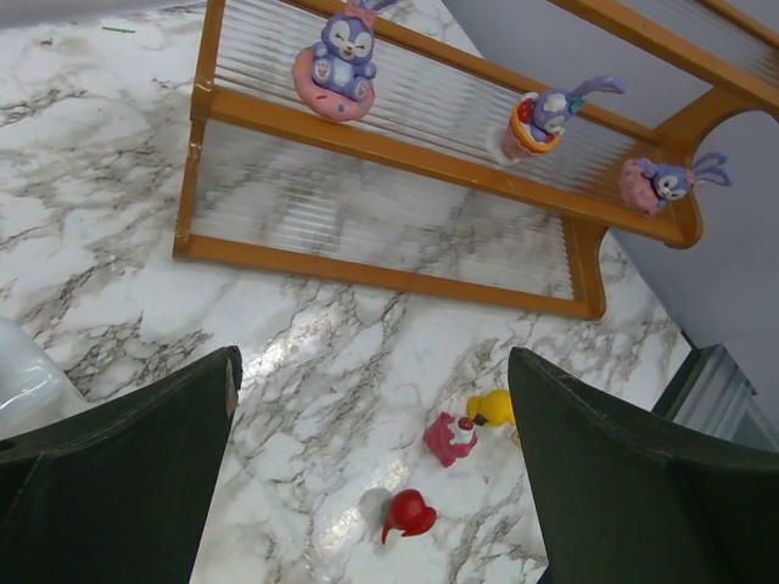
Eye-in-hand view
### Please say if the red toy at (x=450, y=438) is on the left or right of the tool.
Right, as far as I can tell.

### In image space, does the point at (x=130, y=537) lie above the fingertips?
No.

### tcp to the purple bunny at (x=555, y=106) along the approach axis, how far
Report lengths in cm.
25.4 cm along the approach axis.

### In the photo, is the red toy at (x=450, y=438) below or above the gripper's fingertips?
In the photo, the red toy at (x=450, y=438) is below the gripper's fingertips.

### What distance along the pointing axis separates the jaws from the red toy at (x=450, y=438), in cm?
9.5 cm along the approach axis.

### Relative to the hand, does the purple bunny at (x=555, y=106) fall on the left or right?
Looks like right.

